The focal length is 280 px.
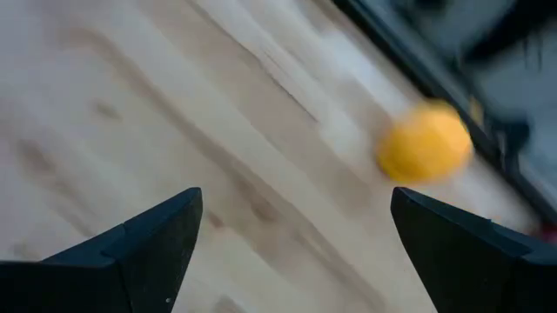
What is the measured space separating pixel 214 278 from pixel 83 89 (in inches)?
8.38

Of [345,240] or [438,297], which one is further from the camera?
[345,240]

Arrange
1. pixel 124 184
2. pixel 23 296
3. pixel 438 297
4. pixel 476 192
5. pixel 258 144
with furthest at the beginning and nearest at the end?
pixel 476 192
pixel 258 144
pixel 124 184
pixel 438 297
pixel 23 296

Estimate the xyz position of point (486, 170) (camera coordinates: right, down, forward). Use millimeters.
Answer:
(270, 19, 362)

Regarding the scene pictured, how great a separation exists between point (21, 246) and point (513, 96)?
57.1cm

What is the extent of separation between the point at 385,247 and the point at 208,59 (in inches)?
10.88

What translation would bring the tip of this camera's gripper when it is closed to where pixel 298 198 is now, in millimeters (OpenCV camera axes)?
(13, 25, 184)

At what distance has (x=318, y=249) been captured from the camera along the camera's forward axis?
0.288 m

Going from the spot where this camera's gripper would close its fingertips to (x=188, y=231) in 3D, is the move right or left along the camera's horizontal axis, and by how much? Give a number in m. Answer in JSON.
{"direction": "left", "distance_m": 0.039}

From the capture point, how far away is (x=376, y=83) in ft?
1.126

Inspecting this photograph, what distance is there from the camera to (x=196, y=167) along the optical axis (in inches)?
10.77

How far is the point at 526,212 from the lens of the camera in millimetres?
365

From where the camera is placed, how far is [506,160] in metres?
0.339

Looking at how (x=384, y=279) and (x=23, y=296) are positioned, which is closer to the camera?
(x=23, y=296)

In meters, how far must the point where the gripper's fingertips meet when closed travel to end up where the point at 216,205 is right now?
0.178

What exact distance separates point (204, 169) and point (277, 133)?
0.083 metres

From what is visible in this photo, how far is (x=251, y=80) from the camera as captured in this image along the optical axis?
11.97 inches

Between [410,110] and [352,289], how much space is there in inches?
8.62

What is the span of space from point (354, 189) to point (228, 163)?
13.9 centimetres

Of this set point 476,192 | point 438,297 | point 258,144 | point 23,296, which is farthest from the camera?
point 476,192

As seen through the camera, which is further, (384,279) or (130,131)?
(384,279)

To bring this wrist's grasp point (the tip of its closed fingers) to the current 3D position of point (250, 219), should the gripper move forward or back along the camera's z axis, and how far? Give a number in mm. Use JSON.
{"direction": "forward", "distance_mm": 168}

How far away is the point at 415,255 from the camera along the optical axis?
0.093m

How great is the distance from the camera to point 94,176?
9.86 inches

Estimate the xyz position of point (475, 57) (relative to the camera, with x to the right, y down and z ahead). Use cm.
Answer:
(27.4, -13.5, 38.5)

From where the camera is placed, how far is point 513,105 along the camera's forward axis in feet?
1.249

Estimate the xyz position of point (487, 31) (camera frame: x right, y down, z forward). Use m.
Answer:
(0.290, -0.170, 0.384)
